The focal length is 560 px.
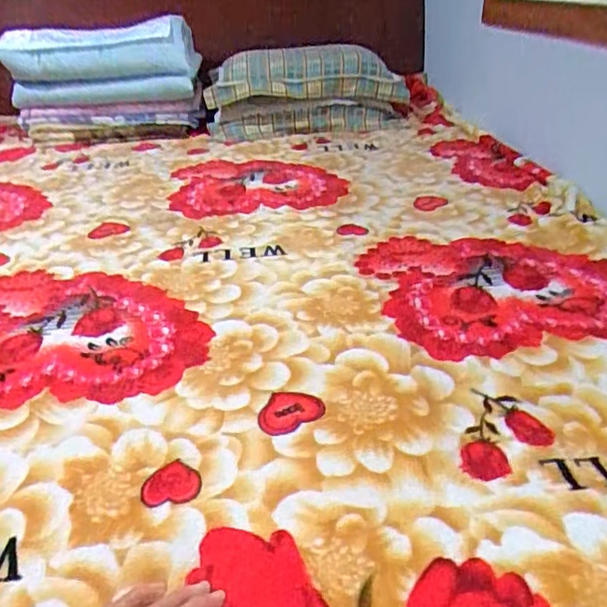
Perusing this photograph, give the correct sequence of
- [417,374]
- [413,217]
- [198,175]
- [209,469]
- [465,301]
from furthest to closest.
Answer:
[198,175]
[413,217]
[465,301]
[417,374]
[209,469]

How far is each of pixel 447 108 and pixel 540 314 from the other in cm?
96.3

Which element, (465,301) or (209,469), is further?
(465,301)

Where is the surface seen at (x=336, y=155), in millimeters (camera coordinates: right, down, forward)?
(77, -345, 1306)

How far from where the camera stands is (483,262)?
0.86 metres

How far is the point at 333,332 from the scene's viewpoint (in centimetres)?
73.2

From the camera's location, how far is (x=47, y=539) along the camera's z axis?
18.73 inches

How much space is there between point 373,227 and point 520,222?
9.79 inches

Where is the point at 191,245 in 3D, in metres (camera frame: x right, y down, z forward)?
(-0.197, -0.102, 0.983)

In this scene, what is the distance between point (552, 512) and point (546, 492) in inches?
0.86

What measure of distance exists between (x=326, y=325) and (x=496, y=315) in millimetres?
222

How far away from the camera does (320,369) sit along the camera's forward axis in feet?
2.20

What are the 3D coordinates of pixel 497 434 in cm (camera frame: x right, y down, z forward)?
(19.3, 13.0, 55.5)

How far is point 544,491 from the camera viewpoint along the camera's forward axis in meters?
0.49

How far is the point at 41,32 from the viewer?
1402 mm

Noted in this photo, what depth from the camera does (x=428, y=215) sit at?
3.310ft

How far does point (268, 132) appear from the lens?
1.45 m

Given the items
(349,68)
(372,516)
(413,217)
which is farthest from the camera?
(349,68)

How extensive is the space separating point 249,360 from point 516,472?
12.89 inches

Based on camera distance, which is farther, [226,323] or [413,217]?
[413,217]

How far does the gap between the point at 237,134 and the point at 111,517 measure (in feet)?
3.93

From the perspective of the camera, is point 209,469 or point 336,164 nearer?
point 209,469

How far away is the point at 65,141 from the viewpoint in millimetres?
1496
